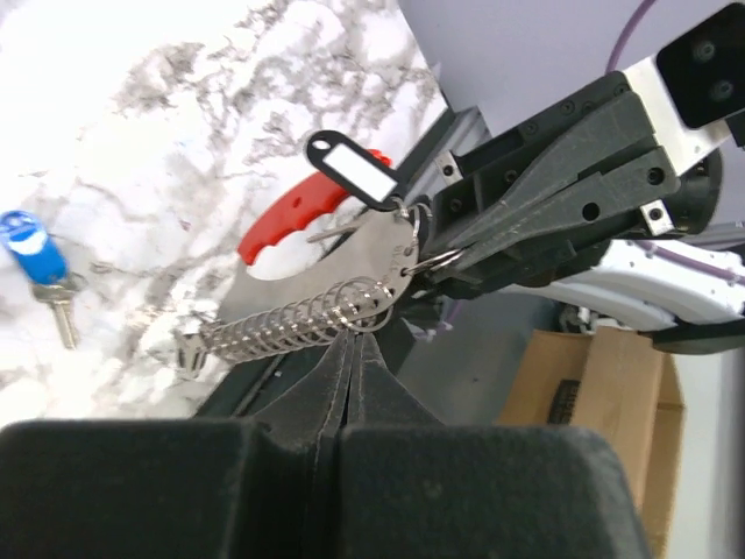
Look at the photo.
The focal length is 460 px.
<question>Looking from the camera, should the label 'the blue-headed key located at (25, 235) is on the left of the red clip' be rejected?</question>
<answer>no</answer>
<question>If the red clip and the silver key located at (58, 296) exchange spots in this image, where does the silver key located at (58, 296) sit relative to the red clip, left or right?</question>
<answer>right</answer>
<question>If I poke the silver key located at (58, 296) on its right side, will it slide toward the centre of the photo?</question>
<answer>no</answer>
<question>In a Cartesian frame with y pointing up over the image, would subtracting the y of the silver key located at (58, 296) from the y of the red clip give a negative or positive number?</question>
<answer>positive</answer>
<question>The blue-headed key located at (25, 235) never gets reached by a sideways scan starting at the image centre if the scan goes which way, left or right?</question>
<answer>right</answer>
